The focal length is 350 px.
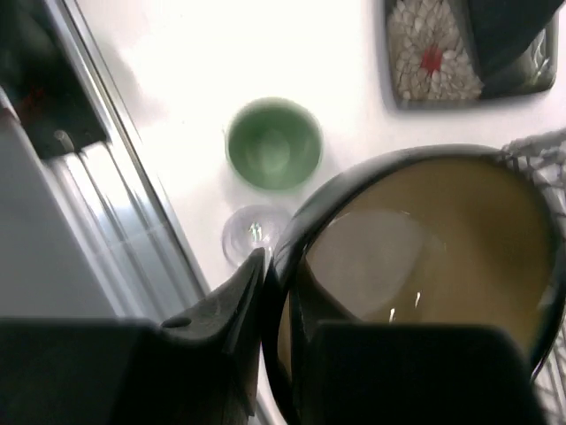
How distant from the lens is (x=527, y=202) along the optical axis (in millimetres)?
156

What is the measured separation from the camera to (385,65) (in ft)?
1.254

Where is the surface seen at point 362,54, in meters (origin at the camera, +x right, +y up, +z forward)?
(0.079, 0.171, 0.378)

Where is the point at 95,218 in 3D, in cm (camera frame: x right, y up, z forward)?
(-20.7, -0.8, 36.8)

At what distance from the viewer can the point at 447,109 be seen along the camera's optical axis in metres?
0.396

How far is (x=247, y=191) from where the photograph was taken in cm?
38.5

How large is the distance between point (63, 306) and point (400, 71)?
44.3 centimetres

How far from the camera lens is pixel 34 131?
345mm

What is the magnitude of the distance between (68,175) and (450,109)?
0.425 metres

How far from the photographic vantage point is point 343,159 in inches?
15.41

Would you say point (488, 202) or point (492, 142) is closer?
point (488, 202)

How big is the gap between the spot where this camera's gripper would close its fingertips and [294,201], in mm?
244

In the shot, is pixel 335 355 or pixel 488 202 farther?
pixel 488 202

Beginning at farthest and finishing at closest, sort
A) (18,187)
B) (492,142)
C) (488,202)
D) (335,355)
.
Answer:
(492,142), (18,187), (488,202), (335,355)

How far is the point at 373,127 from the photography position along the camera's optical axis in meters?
0.390

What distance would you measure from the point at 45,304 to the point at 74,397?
1.417 ft

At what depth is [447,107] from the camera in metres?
0.396

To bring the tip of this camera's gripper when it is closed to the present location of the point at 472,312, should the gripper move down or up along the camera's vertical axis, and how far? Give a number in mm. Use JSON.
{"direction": "down", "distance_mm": 32}

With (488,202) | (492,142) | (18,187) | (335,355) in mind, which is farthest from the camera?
(492,142)

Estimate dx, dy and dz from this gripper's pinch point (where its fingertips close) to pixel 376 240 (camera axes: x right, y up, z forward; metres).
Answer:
(0.047, 0.004, 0.020)

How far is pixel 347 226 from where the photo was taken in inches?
6.32

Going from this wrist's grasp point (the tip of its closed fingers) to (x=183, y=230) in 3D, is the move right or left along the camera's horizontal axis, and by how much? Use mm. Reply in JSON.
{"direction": "left", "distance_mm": 112}

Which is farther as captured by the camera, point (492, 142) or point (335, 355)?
point (492, 142)

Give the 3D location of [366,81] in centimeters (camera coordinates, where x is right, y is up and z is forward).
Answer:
(8.4, 14.2, 38.3)

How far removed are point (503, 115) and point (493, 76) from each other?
49 millimetres

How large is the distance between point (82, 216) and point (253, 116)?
220 millimetres

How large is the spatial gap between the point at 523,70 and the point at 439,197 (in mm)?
329
